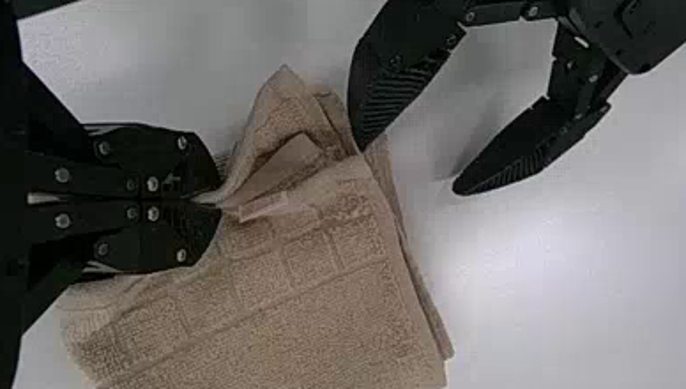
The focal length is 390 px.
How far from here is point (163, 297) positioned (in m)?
0.208

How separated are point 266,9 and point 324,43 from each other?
0.036 meters

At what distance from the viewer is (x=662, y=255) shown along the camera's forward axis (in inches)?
13.63

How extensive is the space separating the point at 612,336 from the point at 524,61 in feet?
0.914

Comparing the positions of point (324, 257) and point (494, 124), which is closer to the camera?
point (324, 257)

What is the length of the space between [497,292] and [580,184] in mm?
107

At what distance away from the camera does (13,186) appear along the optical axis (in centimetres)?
9.7

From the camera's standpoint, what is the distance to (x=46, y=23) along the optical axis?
181 mm

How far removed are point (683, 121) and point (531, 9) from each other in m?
0.253

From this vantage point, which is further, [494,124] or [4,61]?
[494,124]

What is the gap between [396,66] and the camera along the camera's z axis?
0.163 metres

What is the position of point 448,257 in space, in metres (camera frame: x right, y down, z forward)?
(0.077, 0.046, 0.279)

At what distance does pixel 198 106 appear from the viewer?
0.683 ft

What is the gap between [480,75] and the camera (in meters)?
0.250

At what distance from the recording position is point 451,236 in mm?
275

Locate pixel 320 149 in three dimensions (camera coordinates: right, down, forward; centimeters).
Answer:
(-1.2, -2.6, 21.9)

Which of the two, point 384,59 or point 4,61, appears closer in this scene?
point 4,61

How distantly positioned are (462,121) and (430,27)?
11.2 cm

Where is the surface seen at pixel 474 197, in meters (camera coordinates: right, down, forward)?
(0.094, 0.002, 0.273)

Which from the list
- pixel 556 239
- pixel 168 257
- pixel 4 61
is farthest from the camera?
pixel 556 239

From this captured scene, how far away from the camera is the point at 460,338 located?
0.991ft

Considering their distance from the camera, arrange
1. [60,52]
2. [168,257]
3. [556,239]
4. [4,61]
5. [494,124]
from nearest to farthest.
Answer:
[4,61]
[168,257]
[60,52]
[494,124]
[556,239]

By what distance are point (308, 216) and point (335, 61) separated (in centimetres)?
9.1
